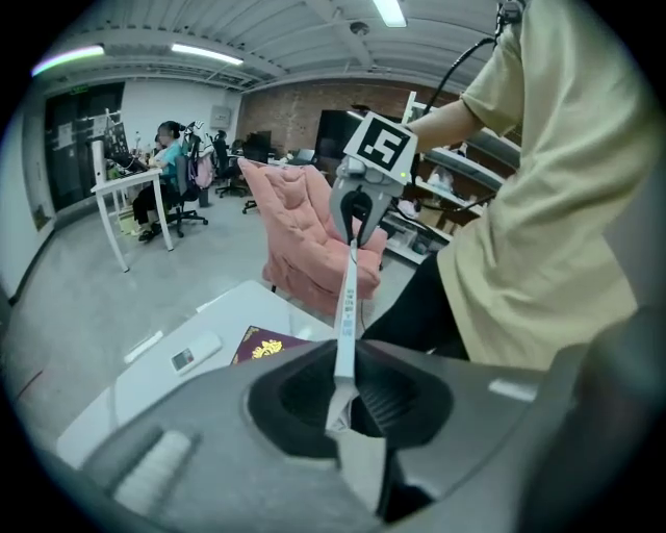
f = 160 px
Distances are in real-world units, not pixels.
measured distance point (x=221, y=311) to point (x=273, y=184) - 0.55 m
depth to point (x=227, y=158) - 2.19 m
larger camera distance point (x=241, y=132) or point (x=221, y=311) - point (x=241, y=132)
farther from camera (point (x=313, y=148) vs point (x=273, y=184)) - point (x=313, y=148)
